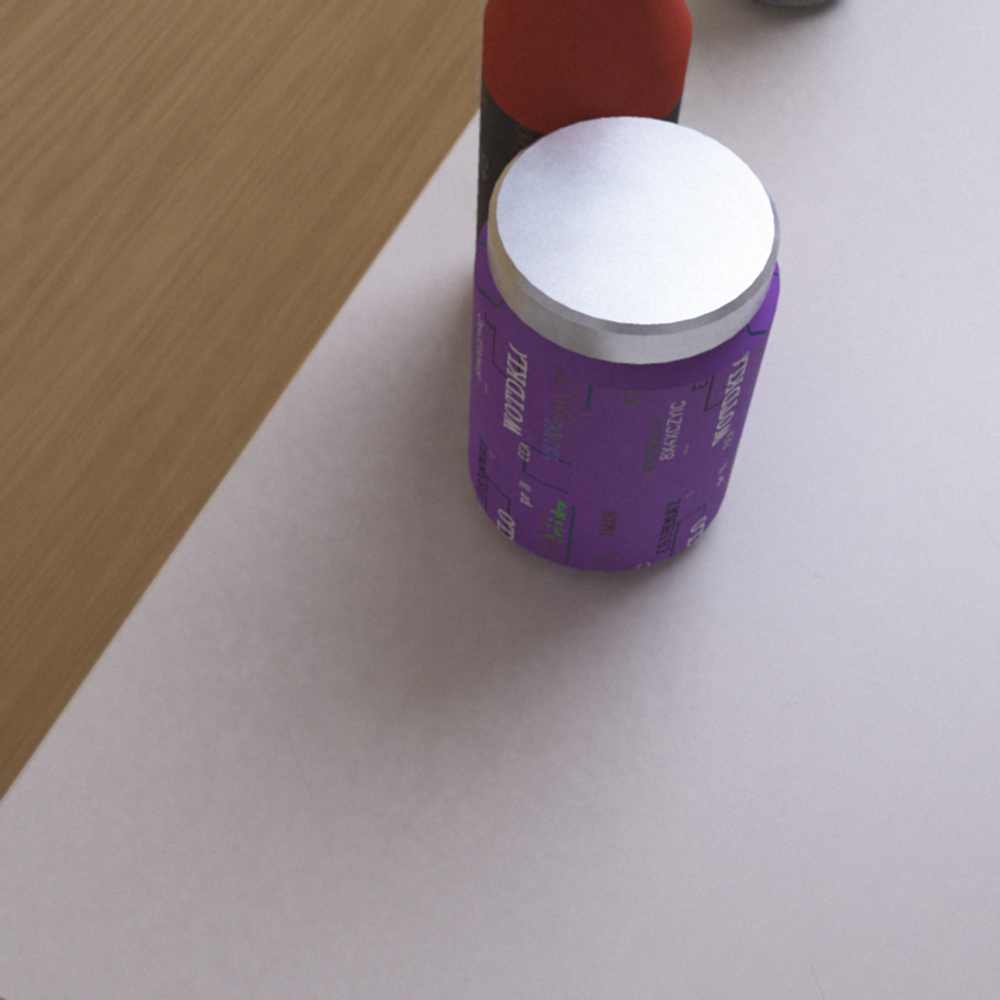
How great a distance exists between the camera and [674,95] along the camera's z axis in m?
0.45

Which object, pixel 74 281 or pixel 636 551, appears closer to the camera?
pixel 636 551

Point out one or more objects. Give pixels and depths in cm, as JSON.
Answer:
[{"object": "jar", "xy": [617, 339], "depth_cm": 39.5}]

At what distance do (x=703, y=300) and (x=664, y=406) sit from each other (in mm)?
31

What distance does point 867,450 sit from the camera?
515 millimetres

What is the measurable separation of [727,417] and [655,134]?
77 millimetres

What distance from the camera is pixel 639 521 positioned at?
458 millimetres

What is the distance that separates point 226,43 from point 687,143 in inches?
25.77

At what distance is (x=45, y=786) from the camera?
1.457ft

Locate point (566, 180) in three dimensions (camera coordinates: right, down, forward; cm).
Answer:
(1.7, -8.2, 41.7)

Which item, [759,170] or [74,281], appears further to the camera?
[74,281]

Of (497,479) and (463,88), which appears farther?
(463,88)

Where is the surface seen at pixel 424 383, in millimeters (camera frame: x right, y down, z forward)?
(-24, -37, 523)

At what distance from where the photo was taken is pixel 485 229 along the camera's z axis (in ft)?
1.42

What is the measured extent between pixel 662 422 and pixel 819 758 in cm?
11.0

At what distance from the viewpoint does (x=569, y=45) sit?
1.398 feet

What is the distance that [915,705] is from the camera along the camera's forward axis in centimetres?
46.7

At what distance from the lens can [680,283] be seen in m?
0.40
